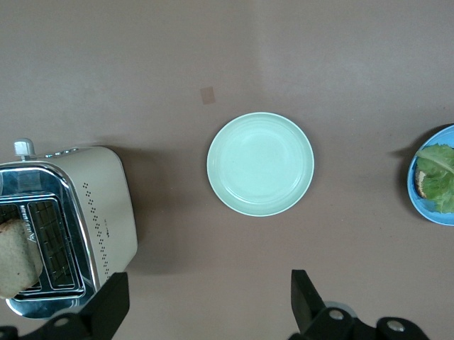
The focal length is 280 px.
If a tool sits on the right side of the toaster in the camera's view and pushes it sideways, will the toaster move away from the gripper?
=> yes
Does the toaster come before or after the image centre in a right-to-left scan?
=> after
